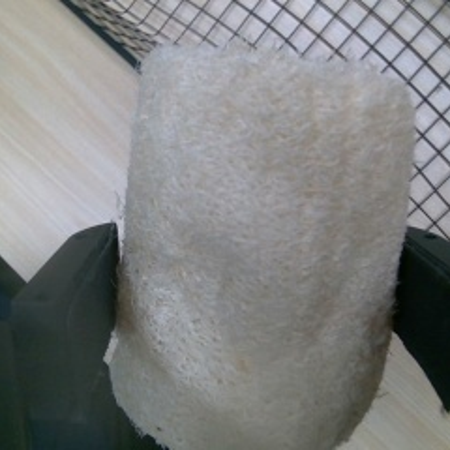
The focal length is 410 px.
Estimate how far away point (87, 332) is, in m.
0.076
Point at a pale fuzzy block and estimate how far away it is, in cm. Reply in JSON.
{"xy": [272, 154], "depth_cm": 6.7}
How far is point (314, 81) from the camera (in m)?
0.066
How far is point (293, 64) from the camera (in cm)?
6.6
